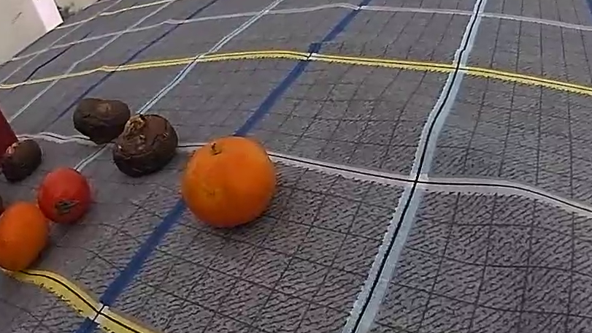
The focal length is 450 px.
Which horizontal direction in the frame leads the orange fruit at (x=228, y=182) to the red fruit at (x=66, y=192)?

left

From this view, does the orange fruit at (x=228, y=182) appear narrower than 2.4 centimeters?

no

